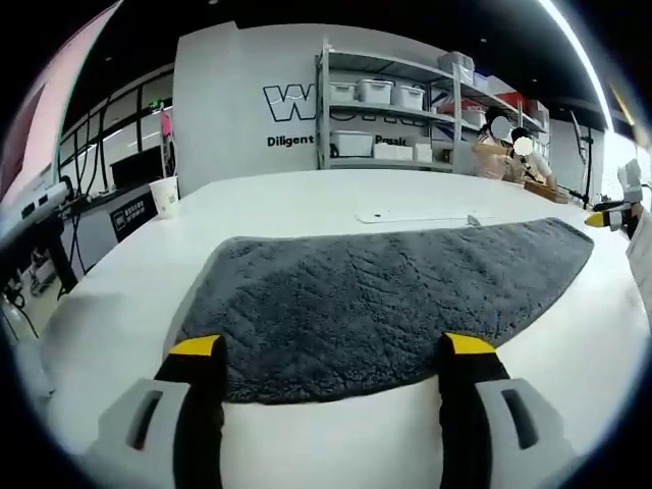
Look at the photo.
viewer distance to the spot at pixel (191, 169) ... 204 cm
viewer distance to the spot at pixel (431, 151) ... 225 cm
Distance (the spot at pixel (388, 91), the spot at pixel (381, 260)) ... 209 cm
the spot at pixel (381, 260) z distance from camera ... 19 cm
